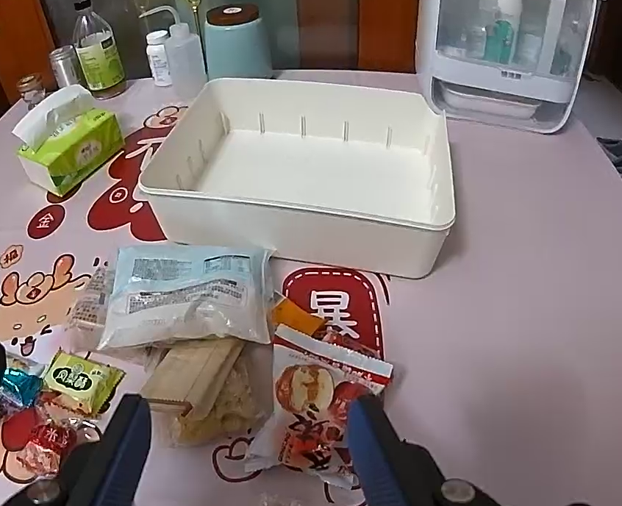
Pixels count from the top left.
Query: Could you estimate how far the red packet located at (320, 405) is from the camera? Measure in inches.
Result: Somewhere near 12.5 inches.
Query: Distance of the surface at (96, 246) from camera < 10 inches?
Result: nope
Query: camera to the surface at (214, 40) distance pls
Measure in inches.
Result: The camera is 26.2 inches from the surface at (214, 40).
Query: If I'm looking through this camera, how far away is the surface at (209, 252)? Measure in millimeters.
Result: Depth: 427 millimeters.
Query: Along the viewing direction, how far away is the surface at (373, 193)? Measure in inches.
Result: Its depth is about 21.7 inches.
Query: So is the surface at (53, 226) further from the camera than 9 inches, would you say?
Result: yep
